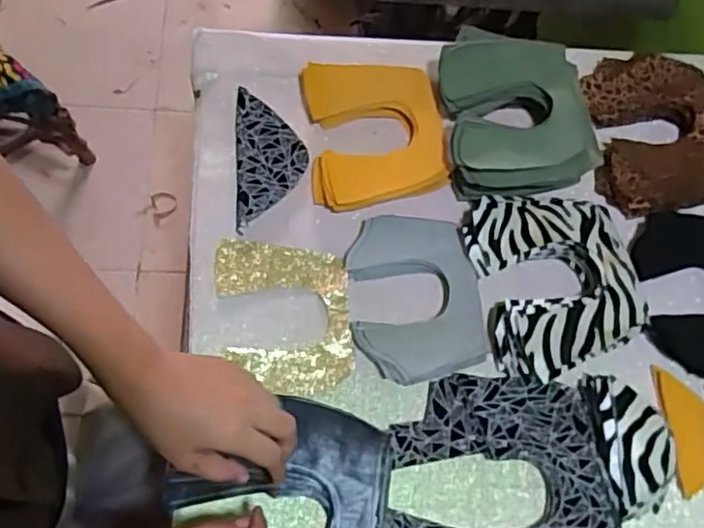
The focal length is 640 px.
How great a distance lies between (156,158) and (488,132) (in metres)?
0.98

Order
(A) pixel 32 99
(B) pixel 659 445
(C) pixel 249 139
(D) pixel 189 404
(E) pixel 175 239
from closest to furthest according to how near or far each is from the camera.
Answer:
(D) pixel 189 404
(B) pixel 659 445
(C) pixel 249 139
(A) pixel 32 99
(E) pixel 175 239

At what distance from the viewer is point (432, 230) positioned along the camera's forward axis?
0.62m

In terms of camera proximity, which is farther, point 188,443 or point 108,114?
point 108,114

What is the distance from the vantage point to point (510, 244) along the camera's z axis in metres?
0.59

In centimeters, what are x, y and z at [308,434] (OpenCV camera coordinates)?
(-3.7, 14.2, 52.7)

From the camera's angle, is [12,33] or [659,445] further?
[12,33]

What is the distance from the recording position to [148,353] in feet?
1.36

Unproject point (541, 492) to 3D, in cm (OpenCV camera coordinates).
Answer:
(16.4, 20.0, 56.4)

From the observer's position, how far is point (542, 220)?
0.61 meters

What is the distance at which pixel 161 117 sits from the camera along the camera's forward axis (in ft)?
4.71

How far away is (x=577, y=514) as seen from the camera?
53.0cm

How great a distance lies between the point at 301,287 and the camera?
60.3 centimetres

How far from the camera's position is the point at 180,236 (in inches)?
52.99

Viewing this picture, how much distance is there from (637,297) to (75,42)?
4.528 ft

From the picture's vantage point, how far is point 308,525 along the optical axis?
0.53 meters

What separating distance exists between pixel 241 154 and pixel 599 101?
14.97 inches

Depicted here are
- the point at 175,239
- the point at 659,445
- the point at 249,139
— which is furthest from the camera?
the point at 175,239

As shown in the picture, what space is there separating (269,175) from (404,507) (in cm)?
33.1

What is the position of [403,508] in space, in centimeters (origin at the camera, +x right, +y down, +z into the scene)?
(4.4, 20.8, 54.5)

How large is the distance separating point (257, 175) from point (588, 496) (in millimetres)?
410

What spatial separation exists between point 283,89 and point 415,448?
382 millimetres

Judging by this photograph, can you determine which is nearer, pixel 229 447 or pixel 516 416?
pixel 229 447
